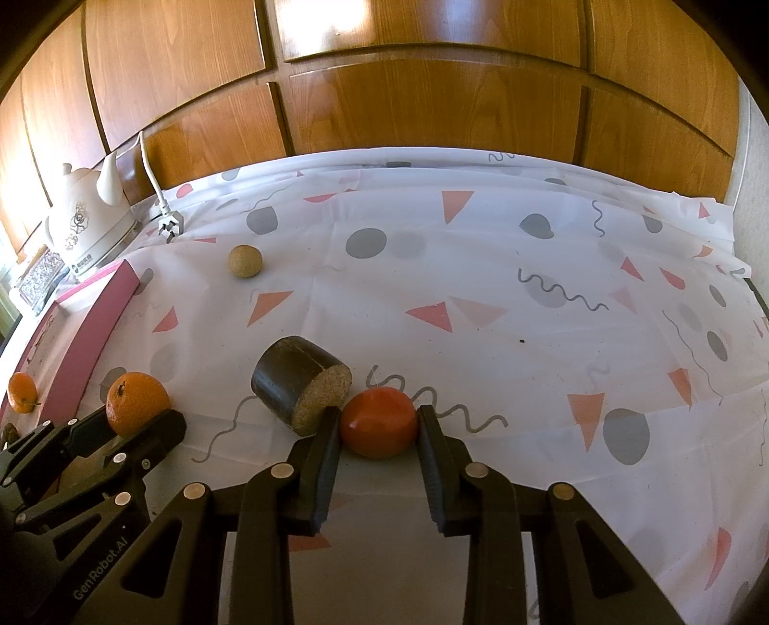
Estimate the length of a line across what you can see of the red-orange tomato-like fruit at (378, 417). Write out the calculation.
True size ≈ 2.8 cm
Endpoints: (378, 386), (378, 459)
Apparent size = 459 - 386 = 73 px
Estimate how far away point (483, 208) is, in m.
0.206
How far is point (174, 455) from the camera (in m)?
0.112
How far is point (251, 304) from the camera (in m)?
0.179
